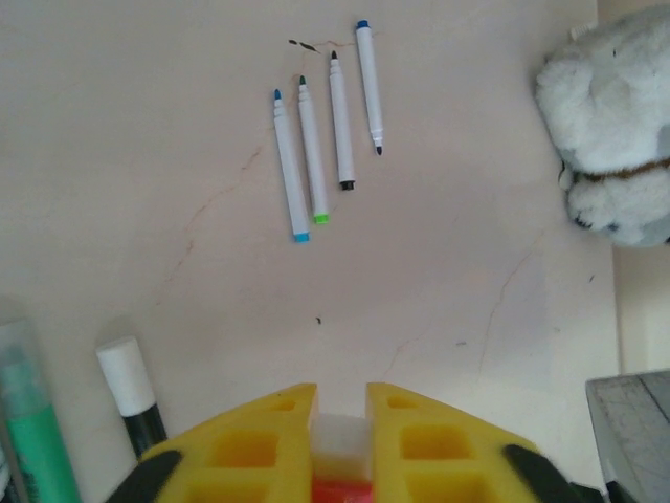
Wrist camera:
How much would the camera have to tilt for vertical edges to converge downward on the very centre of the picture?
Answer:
37°.
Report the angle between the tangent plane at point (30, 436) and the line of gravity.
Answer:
85°.
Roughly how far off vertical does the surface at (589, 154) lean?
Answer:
0°.
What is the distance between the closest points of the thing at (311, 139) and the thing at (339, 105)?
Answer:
1.4 cm.
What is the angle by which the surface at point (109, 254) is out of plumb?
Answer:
90°.
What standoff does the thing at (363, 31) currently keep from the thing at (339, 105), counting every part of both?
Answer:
2.1 cm.
